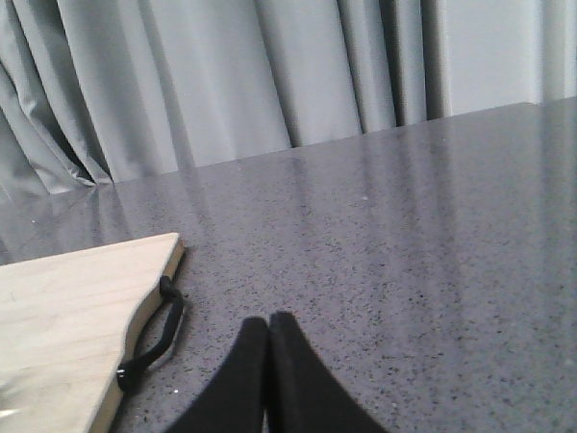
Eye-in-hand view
Q: By how much should the gripper move forward to bring its tips level with the black loop handle seen at x=151, y=339 (m)?
A: 0.17
Q: Quick one: lateral offset from the jaws to the black loop handle seen at x=151, y=339 (m)?
A: left 0.08
